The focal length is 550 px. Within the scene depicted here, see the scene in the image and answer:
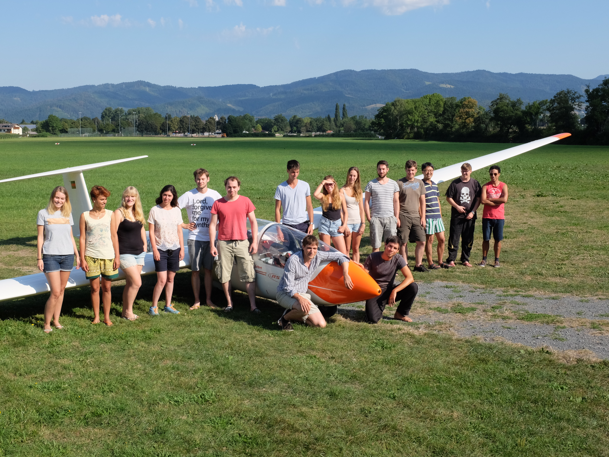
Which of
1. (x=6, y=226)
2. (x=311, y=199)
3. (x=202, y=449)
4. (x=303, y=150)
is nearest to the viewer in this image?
(x=202, y=449)

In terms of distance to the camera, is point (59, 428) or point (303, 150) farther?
point (303, 150)

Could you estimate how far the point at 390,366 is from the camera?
21.2 ft

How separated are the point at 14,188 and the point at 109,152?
3936cm

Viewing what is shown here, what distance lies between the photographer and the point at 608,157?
144 ft

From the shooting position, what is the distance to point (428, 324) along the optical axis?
8.07 m

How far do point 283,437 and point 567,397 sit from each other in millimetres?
2930

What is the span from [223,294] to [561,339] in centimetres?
530

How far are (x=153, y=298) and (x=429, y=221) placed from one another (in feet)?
18.5

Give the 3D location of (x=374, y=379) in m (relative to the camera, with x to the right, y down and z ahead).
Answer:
(0.77, 1.66, 6.11)

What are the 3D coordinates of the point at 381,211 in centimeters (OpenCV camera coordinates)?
(140, -32, 1020)

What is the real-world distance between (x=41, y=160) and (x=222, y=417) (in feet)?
156

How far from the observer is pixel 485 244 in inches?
460

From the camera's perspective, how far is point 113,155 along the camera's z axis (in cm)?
5599

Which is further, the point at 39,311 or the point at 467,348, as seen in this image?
the point at 39,311

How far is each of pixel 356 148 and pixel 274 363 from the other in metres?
66.1

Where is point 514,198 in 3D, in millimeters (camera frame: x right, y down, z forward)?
(8483, -1228, 22541)

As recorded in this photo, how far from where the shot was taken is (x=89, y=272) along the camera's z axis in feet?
25.0

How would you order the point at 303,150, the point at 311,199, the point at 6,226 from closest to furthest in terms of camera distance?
the point at 311,199
the point at 6,226
the point at 303,150

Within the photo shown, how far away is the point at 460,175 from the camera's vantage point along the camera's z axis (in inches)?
562

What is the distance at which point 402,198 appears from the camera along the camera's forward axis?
1074cm

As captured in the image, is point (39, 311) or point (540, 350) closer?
point (540, 350)

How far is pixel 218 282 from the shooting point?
9344 millimetres
